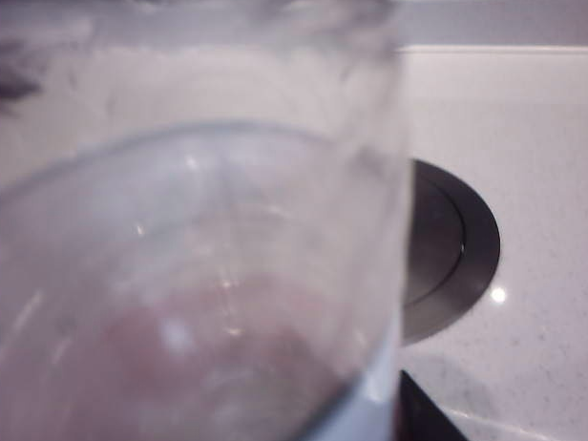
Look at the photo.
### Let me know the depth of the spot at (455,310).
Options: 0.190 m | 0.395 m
0.190 m

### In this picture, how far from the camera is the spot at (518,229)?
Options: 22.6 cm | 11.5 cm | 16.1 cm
22.6 cm

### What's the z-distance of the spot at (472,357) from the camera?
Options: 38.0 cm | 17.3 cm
17.3 cm

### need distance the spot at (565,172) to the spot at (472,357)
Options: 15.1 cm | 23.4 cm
15.1 cm

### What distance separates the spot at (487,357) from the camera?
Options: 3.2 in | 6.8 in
6.8 in

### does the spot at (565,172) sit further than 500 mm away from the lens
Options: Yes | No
No

